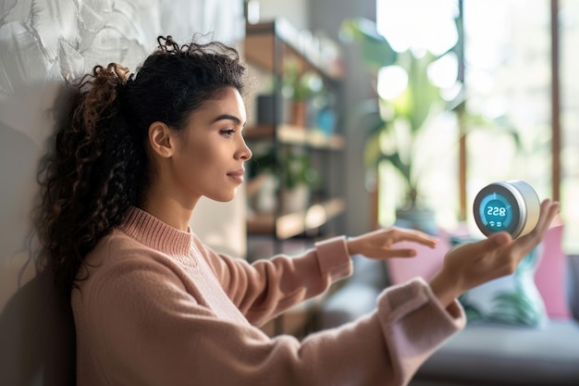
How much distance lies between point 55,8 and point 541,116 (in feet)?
10.5

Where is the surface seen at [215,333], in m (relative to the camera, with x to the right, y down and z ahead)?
(-0.08, 0.16, 0.61)

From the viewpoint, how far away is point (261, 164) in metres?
2.46

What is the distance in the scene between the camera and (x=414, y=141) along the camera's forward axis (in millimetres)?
2842

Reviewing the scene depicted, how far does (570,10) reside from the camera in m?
3.26

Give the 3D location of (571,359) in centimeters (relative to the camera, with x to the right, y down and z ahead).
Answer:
(94, 56, 185)

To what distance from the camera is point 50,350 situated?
0.74m

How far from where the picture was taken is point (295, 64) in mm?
2865

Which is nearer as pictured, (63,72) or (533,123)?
(63,72)

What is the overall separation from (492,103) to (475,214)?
295cm

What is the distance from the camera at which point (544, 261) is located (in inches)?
91.4

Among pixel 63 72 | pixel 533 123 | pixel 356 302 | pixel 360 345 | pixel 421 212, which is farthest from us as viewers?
pixel 533 123

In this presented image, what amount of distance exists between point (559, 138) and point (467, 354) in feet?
6.31

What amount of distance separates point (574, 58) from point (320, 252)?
2909 mm

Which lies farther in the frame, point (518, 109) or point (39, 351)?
point (518, 109)

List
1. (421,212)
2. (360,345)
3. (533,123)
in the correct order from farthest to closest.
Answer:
(533,123), (421,212), (360,345)

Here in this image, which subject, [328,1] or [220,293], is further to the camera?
[328,1]

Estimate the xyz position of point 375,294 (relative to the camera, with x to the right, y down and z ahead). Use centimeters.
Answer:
(37, 43, 237)

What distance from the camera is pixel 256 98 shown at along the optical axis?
241 cm

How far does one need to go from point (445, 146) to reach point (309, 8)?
128 cm

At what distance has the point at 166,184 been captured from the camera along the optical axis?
0.78 meters

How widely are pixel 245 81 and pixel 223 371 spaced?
0.44 meters

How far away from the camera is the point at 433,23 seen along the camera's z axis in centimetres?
340
